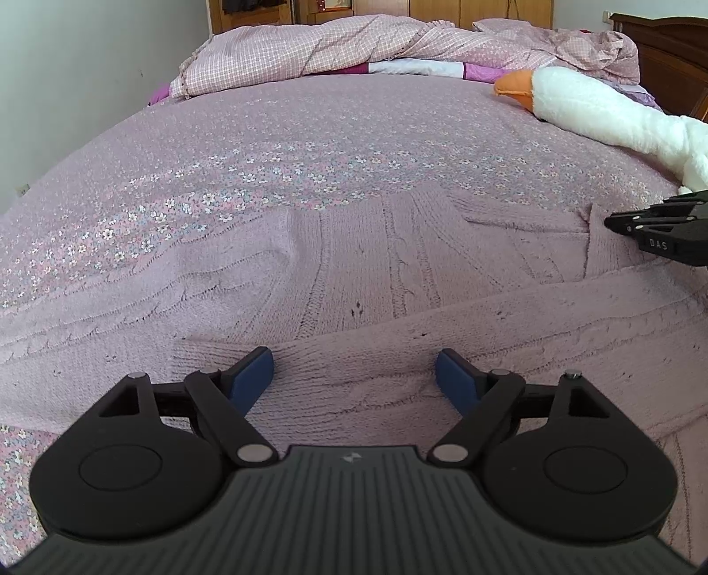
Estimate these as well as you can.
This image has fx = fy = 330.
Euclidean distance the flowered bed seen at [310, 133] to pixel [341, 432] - 393 millimetres
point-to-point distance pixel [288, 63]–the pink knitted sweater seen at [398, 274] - 853 millimetres
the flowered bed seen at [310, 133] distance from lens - 419 millimetres
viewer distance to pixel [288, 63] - 777 millimetres
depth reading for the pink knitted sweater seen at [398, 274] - 212 millimetres
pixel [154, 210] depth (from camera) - 282 millimetres
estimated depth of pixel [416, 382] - 145 millimetres
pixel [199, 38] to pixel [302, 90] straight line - 2857 millimetres
